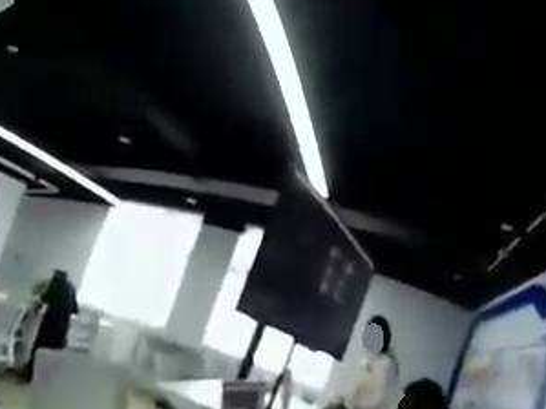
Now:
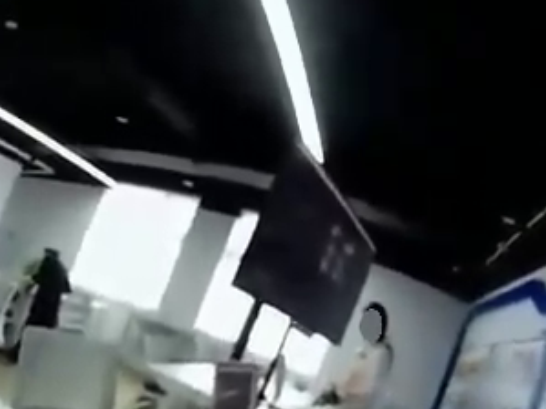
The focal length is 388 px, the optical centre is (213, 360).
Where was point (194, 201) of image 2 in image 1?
[198, 218]
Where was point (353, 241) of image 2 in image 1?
[352, 261]
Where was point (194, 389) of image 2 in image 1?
[203, 406]
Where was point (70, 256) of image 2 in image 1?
[77, 275]
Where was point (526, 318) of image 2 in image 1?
[529, 324]
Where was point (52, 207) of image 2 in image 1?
[57, 226]
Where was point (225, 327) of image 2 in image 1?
[232, 343]
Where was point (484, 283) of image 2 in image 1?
[487, 290]
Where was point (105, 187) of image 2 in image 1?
[109, 205]
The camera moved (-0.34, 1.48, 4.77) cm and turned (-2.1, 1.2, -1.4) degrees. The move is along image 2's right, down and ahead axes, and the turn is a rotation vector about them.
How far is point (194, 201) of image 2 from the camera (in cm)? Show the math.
In image 1: (198, 218)
Lens distortion: too large to triangulate
Estimated depth ~ 507.1 cm
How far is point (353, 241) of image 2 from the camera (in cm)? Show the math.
In image 1: (352, 261)
Lens distortion: too large to triangulate
Estimated depth ~ 103.7 cm
